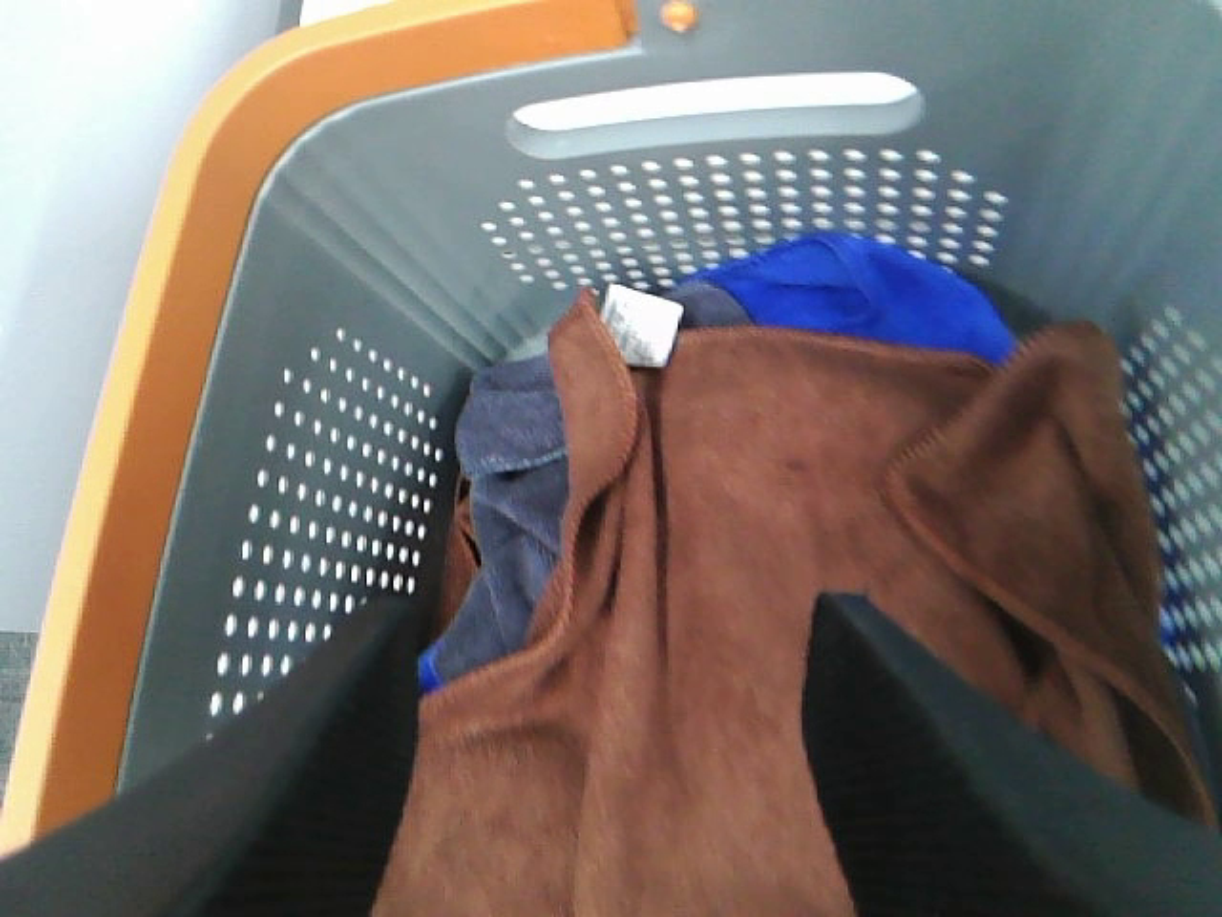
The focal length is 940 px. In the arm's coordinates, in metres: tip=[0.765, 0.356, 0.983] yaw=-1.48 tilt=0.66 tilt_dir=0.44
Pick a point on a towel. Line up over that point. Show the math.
Towel: pixel (766, 631)
Spot straight below the gripper: (735, 660)
Error right in the picture ≈ 0.008 m
Error up in the picture ≈ 0.007 m
Picture right, in the arm's axes = (cos(yaw), sin(yaw)) = (cos(-1.48), sin(-1.48)) = (0.091, -0.996)
Picture up, in the arm's axes = (-sin(yaw), cos(yaw)) = (0.996, 0.091)
Move = error right * picture right + error up * picture up = 0.008 * (0.091, -0.996) + 0.007 * (0.996, 0.091) = (0.008, -0.007) m
Target = tip + move = (0.765, 0.356) + (0.008, -0.007) = (0.773, 0.349) m
Length of the move = sqrt(0.008^2 + (-0.007)^2) = 0.011 m
Already lined up (within 0.02 m)? 0.011 < 0.02, so yes
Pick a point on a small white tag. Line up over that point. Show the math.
Small white tag: pixel (642, 325)
Spot straight below the gripper: (735, 660)
Error right in the picture ≈ -0.032 m
Error up in the picture ≈ 0.111 m
Picture right, in the arm's axes = (cos(yaw), sin(yaw)) = (cos(-1.48), sin(-1.48)) = (0.091, -0.996)
Picture up, in the arm's axes = (-sin(yaw), cos(yaw)) = (0.996, 0.091)
Move = error right * picture right + error up * picture up = -0.032 * (0.091, -0.996) + 0.111 * (0.996, 0.091) = (0.108, 0.042) m
Target = tip + move = (0.765, 0.356) + (0.108, 0.042) = (0.873, 0.398) m
Length of the move = sqrt(0.108^2 + 0.042^2) = 0.116 m
Already lined up (within 0.02 m)? 0.116 >= 0.02, so no
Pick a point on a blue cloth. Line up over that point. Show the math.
Blue cloth: pixel (879, 287)
Spot straight below the gripper: (735, 660)
Error right in the picture ≈ 0.047 m
Error up in the picture ≈ 0.123 m
Picture right, in the arm's axes = (cos(yaw), sin(yaw)) = (cos(-1.48), sin(-1.48)) = (0.091, -0.996)
Picture up, in the arm's axes = (-sin(yaw), cos(yaw)) = (0.996, 0.091)
Move = error right * picture right + error up * picture up = 0.047 * (0.091, -0.996) + 0.123 * (0.996, 0.091) = (0.127, -0.036) m
Target = tip + move = (0.765, 0.356) + (0.127, -0.036) = (0.892, 0.320) m
Length of the move = sqrt(0.127^2 + (-0.036)^2) = 0.132 m
Already lined up (within 0.02 m)? 0.132 >= 0.02, so no
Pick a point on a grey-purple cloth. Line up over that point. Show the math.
Grey-purple cloth: pixel (518, 476)
Spot straight below the gripper: (735, 660)
Error right in the picture ≈ -0.077 m
Error up in the picture ≈ 0.060 m
Picture right, in the arm's axes = (cos(yaw), sin(yaw)) = (cos(-1.48), sin(-1.48)) = (0.091, -0.996)
Picture up, in the arm's axes = (-sin(yaw), cos(yaw)) = (0.996, 0.091)
Move = error right * picture right + error up * picture up = -0.077 * (0.091, -0.996) + 0.060 * (0.996, 0.091) = (0.053, 0.082) m
Target = tip + move = (0.765, 0.356) + (0.053, 0.082) = (0.818, 0.438) m
Length of the move = sqrt(0.053^2 + 0.082^2) = 0.098 m
Already lined up (within 0.02 m)? 0.098 >= 0.02, so no
